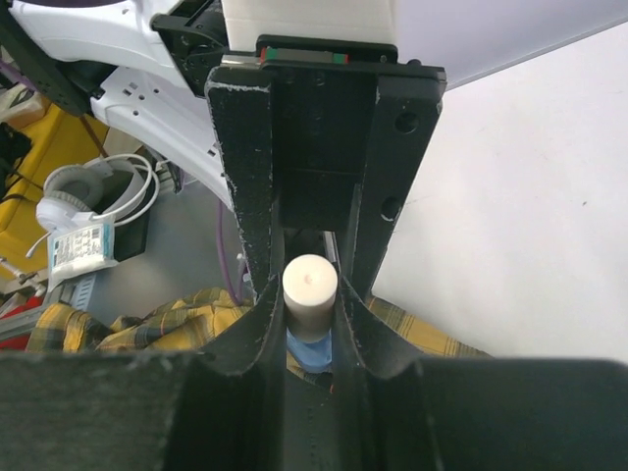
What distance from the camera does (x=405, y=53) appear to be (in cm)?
67.4

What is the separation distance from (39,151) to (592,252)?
2.65 metres

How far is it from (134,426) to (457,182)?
21.75 inches

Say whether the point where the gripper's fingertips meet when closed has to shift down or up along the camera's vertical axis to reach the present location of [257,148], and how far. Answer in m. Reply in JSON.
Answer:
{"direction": "up", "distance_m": 0.049}

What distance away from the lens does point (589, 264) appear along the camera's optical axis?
408 millimetres

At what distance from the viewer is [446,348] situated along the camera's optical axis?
37.1 cm

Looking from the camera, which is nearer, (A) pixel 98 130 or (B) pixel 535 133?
(B) pixel 535 133

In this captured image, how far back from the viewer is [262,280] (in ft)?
0.50

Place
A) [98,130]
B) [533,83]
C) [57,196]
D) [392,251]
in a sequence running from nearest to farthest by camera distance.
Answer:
[392,251] < [533,83] < [57,196] < [98,130]

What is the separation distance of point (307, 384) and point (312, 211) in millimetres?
327

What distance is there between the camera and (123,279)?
0.68 m

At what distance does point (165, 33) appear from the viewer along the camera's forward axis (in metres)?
0.24

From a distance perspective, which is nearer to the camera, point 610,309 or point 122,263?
point 610,309

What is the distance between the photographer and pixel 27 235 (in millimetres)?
1991

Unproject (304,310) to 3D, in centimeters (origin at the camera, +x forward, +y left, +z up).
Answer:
(11.1, 0.3, -2.0)

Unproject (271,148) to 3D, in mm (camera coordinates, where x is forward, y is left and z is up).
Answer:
(131, 15, 32)

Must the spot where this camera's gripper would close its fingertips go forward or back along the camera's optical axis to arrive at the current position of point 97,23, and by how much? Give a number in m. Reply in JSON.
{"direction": "forward", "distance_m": 0.124}

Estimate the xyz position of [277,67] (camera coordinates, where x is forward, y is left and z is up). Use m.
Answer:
(0.122, 0.012, 0.056)

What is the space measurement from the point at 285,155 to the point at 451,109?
55.0cm

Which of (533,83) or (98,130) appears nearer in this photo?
(533,83)

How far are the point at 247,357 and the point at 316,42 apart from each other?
0.10 meters

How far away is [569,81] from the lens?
1.826 feet

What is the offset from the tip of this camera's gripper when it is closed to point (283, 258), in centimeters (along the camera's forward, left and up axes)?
(1.5, 1.2, 1.0)

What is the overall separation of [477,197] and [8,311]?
2.43 m

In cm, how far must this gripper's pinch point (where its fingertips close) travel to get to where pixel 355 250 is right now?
2.2

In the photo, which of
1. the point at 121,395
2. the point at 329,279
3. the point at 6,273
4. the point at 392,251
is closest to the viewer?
the point at 121,395

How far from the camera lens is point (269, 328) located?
0.09 metres
